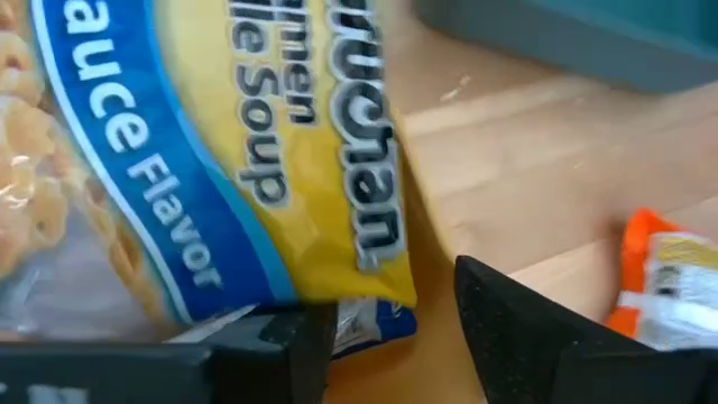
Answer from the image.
The camera sees pixel column 651, row 88 at a depth of 205 mm.
How much farther pixel column 569, row 93 is than pixel column 550, row 319 from the camera: 146 mm.
The camera's distance to pixel column 662, row 84 comes out to 200 mm.
The estimated depth of pixel column 471, row 308 from the camera is 91 mm.
Pixel column 595, row 80 lies at roughly 216 mm from the camera.
The actual distance between pixel column 595, row 80 and pixel column 550, row 319 is close to 207 mm.
